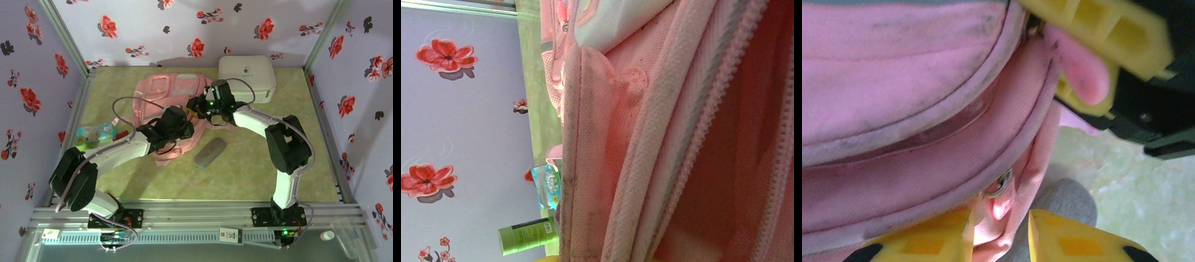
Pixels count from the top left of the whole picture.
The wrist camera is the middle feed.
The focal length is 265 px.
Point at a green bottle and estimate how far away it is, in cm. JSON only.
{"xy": [527, 236], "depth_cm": 49.1}
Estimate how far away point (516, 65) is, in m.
0.65
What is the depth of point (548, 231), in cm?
50.8
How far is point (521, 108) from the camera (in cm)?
65.6
